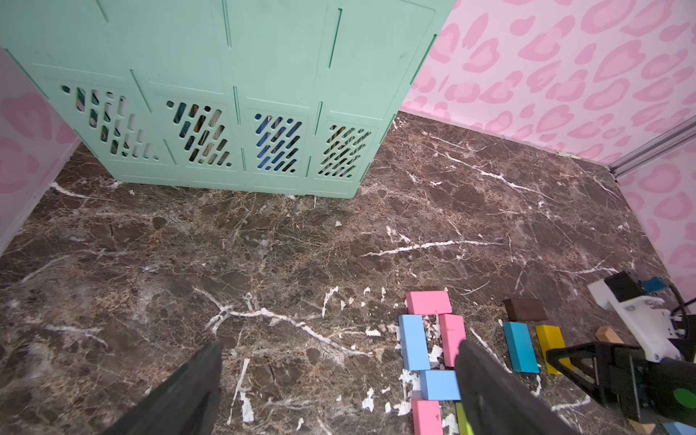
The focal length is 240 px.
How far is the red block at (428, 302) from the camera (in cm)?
35.2
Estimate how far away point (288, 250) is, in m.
0.336
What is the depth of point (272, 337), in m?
0.286
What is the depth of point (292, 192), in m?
0.369
